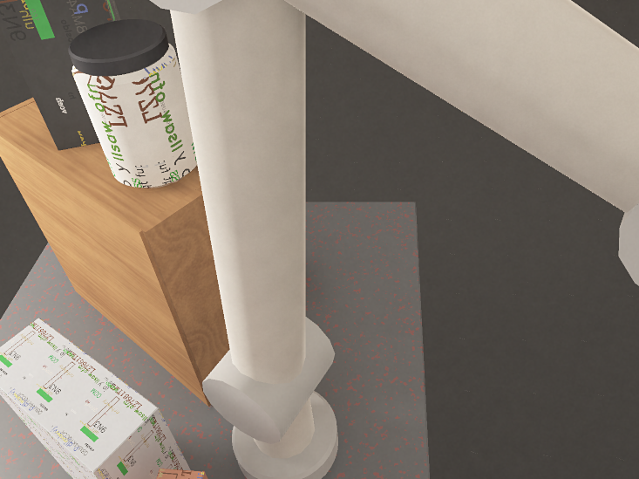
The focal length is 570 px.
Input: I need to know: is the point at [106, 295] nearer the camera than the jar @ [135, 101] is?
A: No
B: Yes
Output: A
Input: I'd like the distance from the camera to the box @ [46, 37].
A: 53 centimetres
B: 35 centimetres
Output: A
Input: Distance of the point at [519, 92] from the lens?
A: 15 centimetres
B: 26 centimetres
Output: B
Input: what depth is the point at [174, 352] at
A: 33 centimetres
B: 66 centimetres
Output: B
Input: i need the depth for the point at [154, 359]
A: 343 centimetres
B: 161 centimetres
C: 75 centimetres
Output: C
